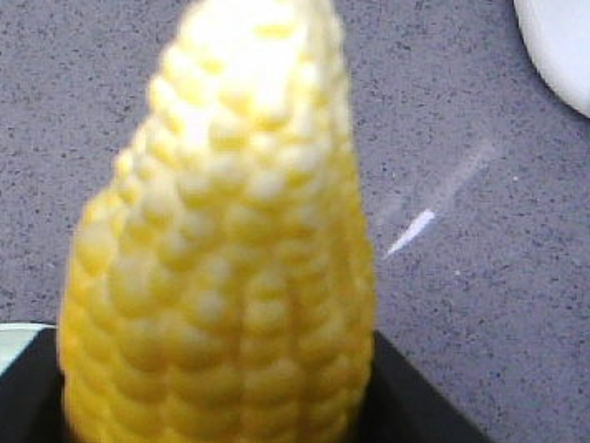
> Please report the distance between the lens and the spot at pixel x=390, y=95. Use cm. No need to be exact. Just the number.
50
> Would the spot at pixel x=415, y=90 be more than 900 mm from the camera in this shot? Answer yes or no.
No.
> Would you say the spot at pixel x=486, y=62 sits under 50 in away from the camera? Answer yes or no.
Yes.
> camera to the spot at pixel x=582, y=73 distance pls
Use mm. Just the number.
483
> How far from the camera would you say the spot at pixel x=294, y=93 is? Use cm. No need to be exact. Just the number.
8
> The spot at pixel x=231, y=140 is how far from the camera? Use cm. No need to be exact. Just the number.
8
